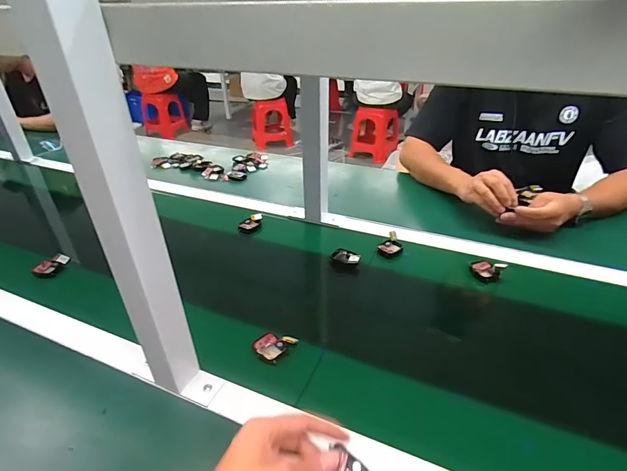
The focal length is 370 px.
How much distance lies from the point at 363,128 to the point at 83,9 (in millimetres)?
2734

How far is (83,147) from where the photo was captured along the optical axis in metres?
0.292

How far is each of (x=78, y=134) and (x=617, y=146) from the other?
103.8 centimetres

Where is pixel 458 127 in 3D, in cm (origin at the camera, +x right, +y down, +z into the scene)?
(37.4, -27.9, 96.7)

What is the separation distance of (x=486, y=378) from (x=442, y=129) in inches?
24.20

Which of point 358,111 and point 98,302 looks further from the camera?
point 358,111

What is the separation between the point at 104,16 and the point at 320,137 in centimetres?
45.7

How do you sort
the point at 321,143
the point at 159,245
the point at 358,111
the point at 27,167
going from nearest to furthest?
the point at 159,245
the point at 321,143
the point at 27,167
the point at 358,111

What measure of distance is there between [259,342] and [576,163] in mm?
881

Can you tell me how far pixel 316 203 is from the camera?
0.765 metres

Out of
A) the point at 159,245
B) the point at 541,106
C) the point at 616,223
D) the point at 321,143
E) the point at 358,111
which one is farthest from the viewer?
the point at 358,111

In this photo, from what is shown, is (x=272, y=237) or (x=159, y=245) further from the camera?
(x=272, y=237)

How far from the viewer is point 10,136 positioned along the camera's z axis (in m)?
1.036

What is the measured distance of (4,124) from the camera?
101.8 centimetres

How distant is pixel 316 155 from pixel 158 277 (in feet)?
1.384

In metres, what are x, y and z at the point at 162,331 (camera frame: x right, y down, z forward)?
(-0.162, 0.103, 0.400)

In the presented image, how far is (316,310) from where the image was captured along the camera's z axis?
91.9 cm

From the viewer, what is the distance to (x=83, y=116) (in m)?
0.276

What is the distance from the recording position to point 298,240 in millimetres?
808

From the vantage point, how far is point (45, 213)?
1.231 meters

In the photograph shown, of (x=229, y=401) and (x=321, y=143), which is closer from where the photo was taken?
(x=229, y=401)

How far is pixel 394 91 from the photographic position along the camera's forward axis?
2.639 metres

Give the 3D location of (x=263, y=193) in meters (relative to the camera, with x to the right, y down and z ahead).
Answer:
(-0.127, -0.108, 0.954)
